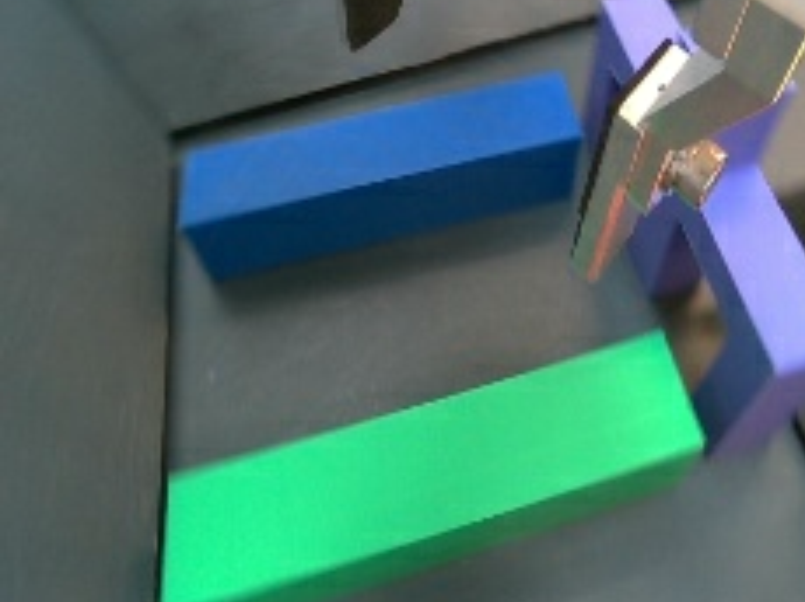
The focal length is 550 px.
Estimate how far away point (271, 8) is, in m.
0.330
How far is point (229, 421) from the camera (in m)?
0.255
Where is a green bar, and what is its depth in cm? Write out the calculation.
Location: (323, 519)
Opposite edges: (164, 563), (687, 407)
Span in the image = √((687 − 164)² + (563 − 407)²) = 546 px
True span ≈ 19.8 cm
Distance from the camera = focal length × true span ÷ span in the image = 550 × 19.8 ÷ 546 = 19.9 cm
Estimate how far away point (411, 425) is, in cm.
21.2
